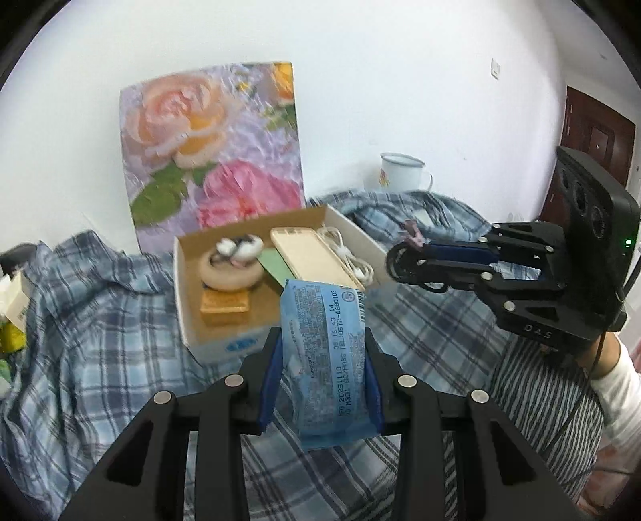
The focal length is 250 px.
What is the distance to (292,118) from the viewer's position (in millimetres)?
361

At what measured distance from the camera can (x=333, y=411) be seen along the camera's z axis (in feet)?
0.283

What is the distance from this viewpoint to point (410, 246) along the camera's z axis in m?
0.171

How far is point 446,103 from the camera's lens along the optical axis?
1.959 feet

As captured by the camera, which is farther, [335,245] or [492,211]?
[492,211]

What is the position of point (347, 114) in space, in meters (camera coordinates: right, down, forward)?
(0.062, -0.362, 0.486)

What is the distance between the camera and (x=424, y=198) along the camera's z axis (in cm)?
50.5

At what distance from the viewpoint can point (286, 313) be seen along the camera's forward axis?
0.365 feet

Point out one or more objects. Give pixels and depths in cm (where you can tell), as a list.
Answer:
- cardboard box (224,345): 19.7 cm
- white enamel mug (401,172): 49.3 cm
- beige phone case (309,257): 31.6 cm
- white cable (349,261)
- blue wet-wipe packet (327,349): 9.5 cm
- blue plaid cloth (92,321)

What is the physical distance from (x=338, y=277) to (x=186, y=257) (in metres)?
0.215

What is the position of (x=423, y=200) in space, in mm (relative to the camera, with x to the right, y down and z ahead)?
(233, -160, 509)

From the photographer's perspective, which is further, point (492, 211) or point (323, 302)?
point (492, 211)

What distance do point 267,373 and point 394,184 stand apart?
1.719ft

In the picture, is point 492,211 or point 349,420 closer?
point 349,420

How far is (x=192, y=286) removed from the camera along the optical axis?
0.280 meters

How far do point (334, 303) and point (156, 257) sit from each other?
322 millimetres

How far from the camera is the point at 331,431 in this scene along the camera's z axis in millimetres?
86

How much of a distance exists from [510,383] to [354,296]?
0.198 metres
